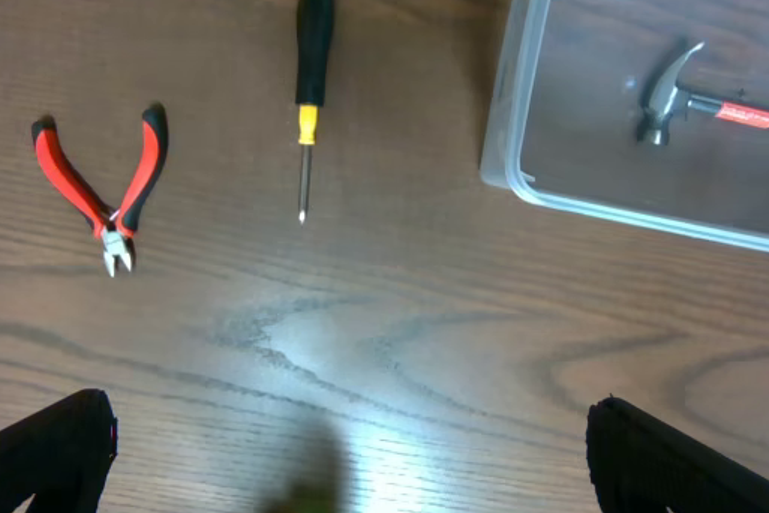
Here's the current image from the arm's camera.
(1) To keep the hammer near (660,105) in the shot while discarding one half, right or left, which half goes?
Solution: left
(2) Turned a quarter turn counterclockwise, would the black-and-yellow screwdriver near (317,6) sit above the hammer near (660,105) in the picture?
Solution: no
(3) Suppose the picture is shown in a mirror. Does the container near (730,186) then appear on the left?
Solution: yes
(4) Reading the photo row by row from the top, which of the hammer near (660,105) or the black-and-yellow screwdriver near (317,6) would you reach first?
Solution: the black-and-yellow screwdriver
